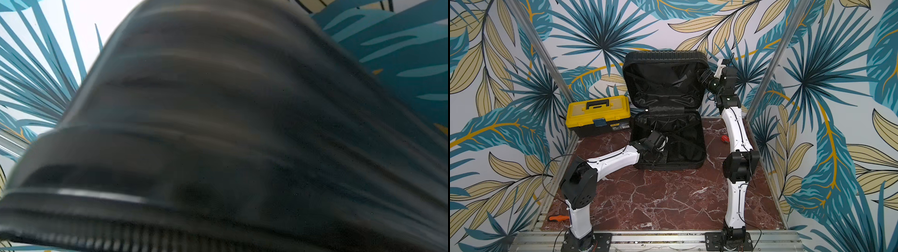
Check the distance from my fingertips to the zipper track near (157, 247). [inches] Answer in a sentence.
The fingertips are 1.8 inches from the zipper track near (157, 247).

